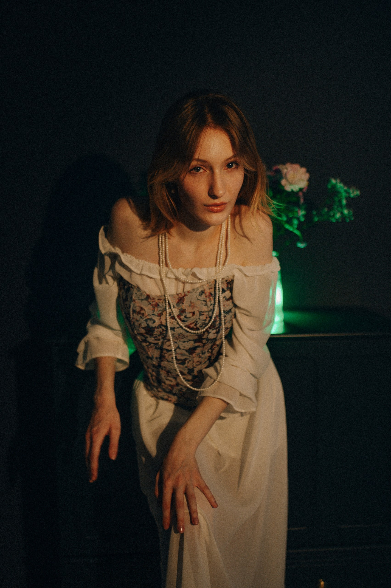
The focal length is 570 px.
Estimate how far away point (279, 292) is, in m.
1.518
